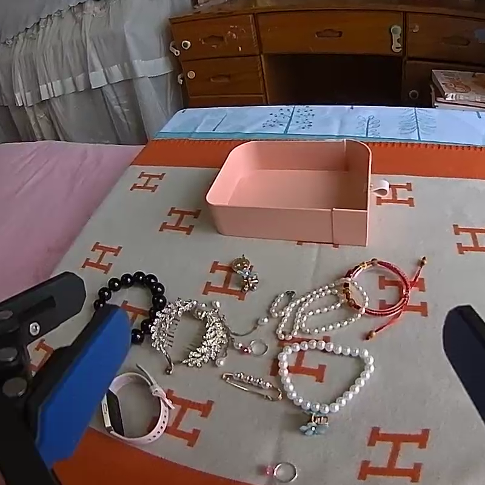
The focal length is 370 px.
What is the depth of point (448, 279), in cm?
33.3
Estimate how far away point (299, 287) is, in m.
0.353
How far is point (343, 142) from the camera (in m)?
0.455
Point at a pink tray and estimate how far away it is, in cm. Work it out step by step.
Location: (294, 190)
Endpoints: (211, 185), (369, 194)
Size in the image = sqrt((369 - 211)^2 + (194 - 185)^2) = 158 px
Physical size: about 18.4 cm
Depth = focal length * physical size / size in the image = 370 * 18.4 / 158 = 43.1 cm
